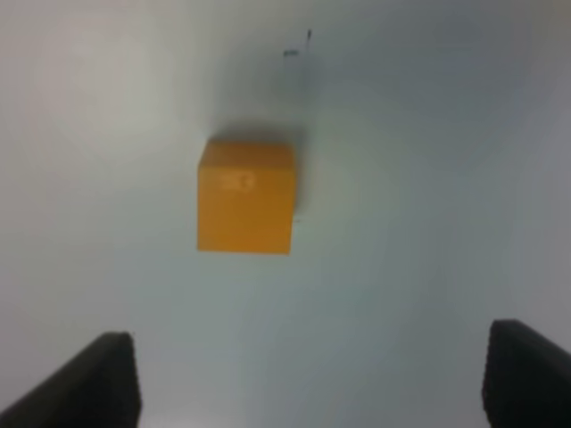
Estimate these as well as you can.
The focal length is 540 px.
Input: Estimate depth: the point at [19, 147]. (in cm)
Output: Looks like 26 cm.
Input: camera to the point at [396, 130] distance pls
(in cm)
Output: I'd say 26 cm.
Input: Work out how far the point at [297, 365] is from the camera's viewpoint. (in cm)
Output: Its depth is about 31 cm.
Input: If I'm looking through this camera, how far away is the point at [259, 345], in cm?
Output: Depth: 30 cm.
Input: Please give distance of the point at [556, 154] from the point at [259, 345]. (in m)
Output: Somewhere around 0.18 m.
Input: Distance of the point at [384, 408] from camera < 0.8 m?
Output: yes
